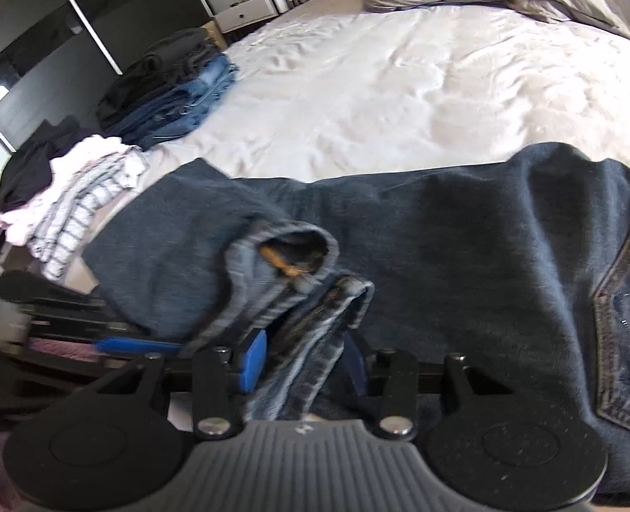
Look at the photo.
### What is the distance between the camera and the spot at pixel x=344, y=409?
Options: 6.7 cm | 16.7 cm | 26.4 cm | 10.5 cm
16.7 cm

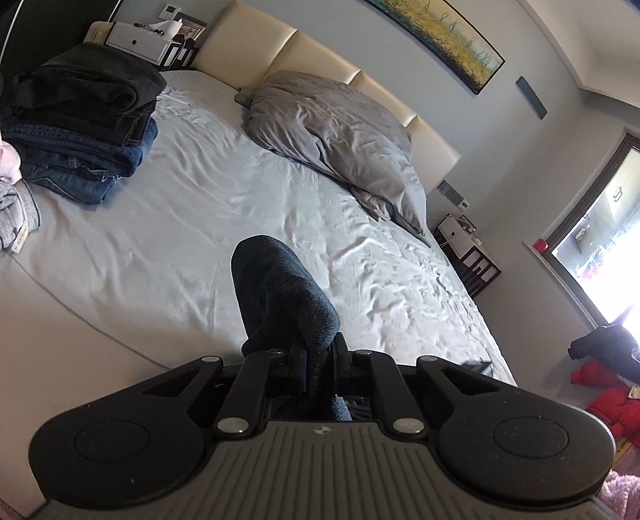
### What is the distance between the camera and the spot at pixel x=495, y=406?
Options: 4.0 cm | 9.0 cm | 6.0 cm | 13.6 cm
6.0 cm

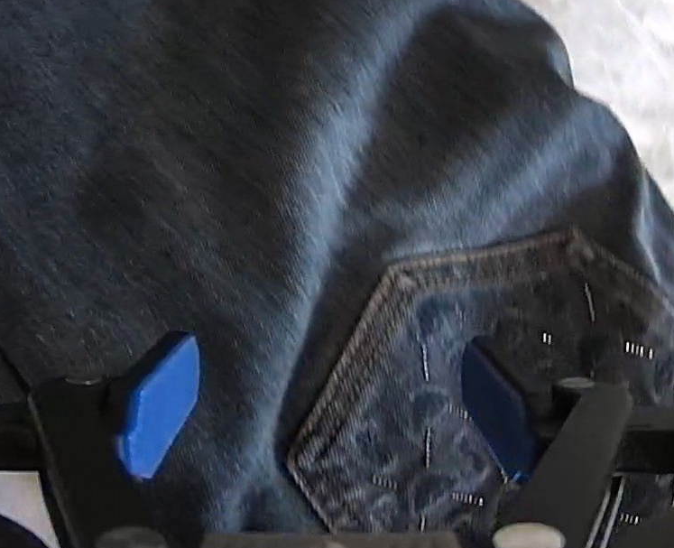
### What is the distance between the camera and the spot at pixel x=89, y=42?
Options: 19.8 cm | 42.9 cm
19.8 cm

